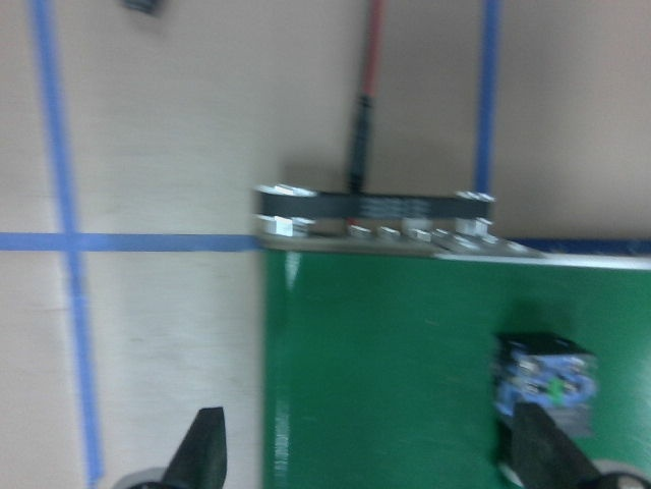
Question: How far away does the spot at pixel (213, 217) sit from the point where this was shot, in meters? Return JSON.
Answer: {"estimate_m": 0.252}

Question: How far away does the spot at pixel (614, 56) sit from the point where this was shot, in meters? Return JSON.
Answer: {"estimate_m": 0.266}

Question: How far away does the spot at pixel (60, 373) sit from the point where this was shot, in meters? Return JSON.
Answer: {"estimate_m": 0.261}

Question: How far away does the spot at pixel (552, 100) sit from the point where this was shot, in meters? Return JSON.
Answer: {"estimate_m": 0.266}

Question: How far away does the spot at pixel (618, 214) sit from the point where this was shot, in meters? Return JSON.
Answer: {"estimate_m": 0.284}

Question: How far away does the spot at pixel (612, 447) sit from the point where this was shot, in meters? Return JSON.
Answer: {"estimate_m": 0.244}

